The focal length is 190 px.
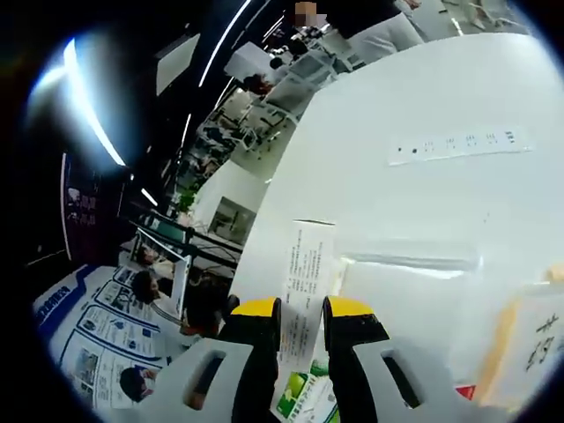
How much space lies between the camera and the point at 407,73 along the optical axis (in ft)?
0.642

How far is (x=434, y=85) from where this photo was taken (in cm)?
14.8

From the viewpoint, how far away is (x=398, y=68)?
0.215 m

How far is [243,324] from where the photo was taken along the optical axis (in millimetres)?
73

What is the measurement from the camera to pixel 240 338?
0.063 metres
